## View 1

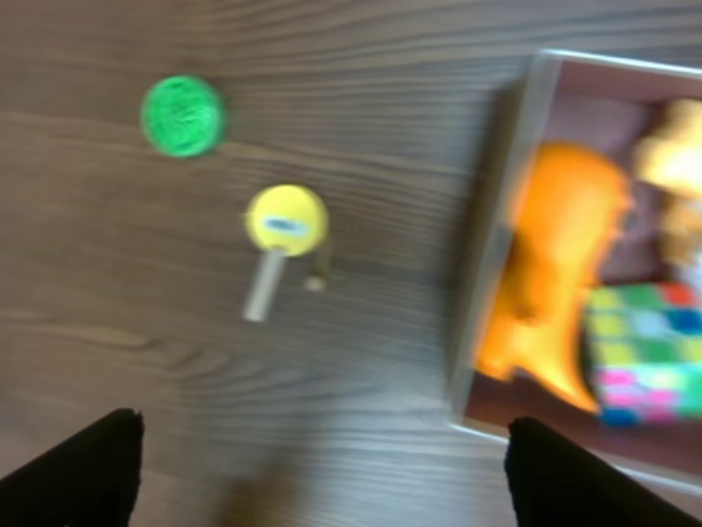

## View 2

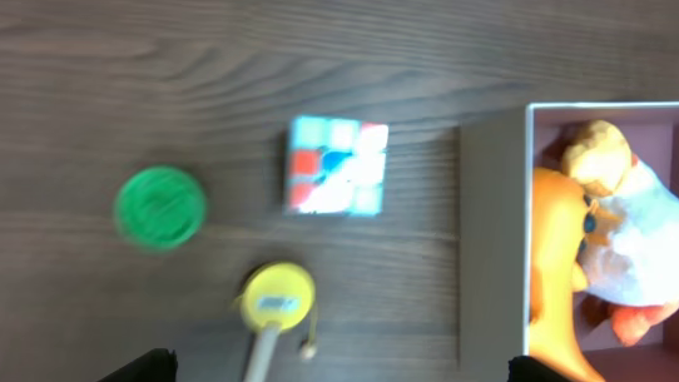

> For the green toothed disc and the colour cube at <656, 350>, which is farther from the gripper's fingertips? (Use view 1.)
the green toothed disc
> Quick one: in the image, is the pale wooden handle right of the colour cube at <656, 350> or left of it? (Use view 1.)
left
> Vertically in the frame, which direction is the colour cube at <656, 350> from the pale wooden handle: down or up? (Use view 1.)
down
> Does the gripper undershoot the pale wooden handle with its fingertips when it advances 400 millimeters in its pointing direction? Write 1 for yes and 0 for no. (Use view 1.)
0
